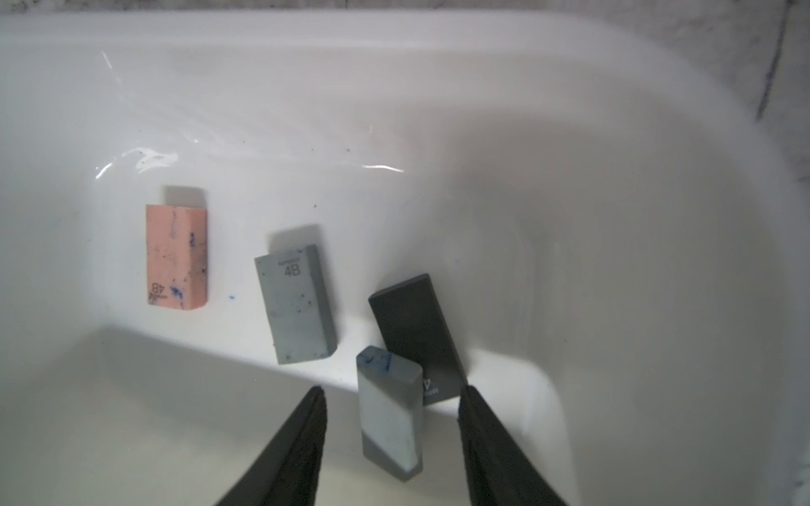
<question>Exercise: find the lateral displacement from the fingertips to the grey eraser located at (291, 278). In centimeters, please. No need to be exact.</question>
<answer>left by 4</answer>
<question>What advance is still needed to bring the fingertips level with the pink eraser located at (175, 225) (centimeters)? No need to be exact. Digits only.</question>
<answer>5</answer>
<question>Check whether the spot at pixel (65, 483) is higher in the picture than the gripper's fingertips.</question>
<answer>no</answer>
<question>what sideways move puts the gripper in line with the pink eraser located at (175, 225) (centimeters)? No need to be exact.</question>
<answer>left by 10</answer>
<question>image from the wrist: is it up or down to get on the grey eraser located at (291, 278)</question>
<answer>up</answer>
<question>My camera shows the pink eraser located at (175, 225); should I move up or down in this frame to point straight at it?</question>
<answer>up</answer>
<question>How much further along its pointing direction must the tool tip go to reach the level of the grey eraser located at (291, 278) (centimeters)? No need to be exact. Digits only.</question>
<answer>4</answer>
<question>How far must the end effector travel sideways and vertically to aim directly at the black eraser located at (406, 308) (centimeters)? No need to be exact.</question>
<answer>right by 0; up by 2</answer>
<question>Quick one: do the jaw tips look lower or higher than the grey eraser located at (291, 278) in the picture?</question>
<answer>lower</answer>
